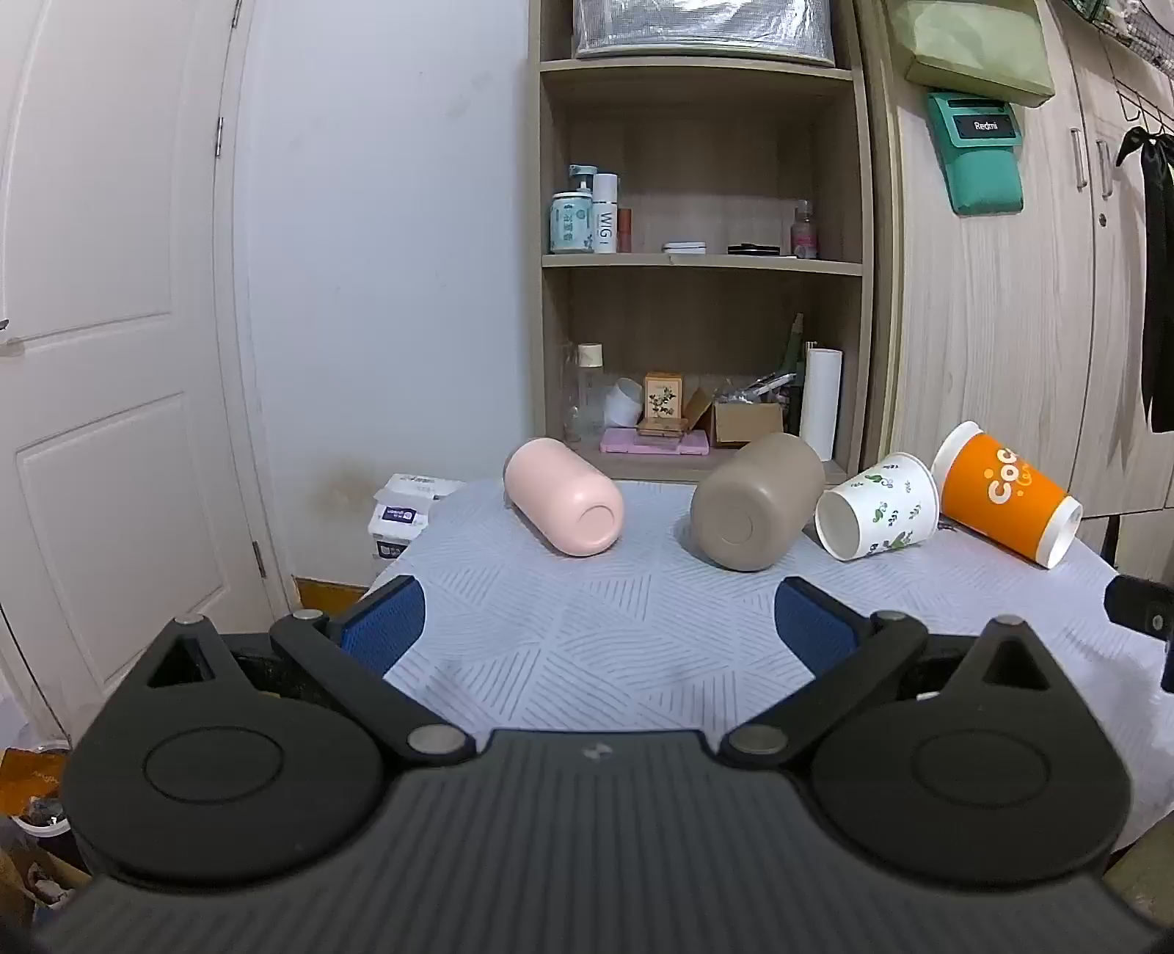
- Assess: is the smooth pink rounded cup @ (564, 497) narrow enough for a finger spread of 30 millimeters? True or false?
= False
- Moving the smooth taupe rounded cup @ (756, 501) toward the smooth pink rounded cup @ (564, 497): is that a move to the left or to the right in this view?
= left
